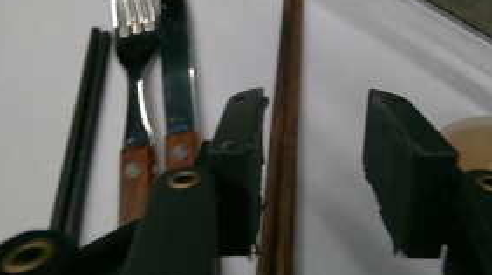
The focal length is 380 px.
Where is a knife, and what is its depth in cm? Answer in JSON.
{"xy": [178, 72], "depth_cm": 16.8}
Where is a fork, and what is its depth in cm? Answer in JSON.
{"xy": [135, 7], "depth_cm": 19.7}
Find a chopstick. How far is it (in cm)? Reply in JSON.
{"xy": [77, 155], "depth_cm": 15.4}
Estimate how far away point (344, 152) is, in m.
0.145
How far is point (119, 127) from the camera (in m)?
0.161
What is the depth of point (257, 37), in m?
0.179
